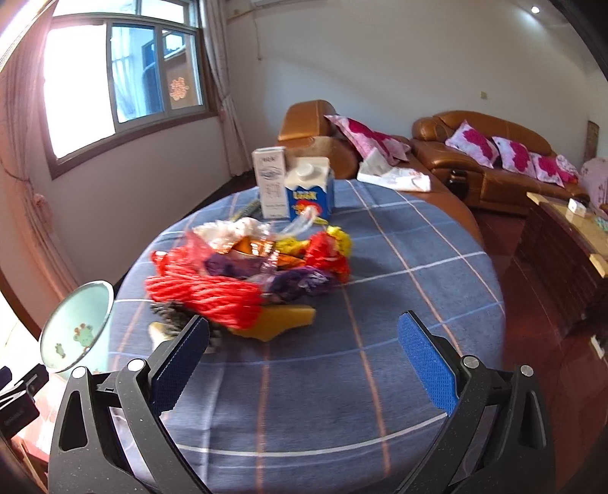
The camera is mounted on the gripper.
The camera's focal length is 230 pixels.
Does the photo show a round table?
Yes.
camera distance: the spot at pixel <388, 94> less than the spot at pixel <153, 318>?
No.
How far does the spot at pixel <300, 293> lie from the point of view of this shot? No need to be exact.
0.2 m.
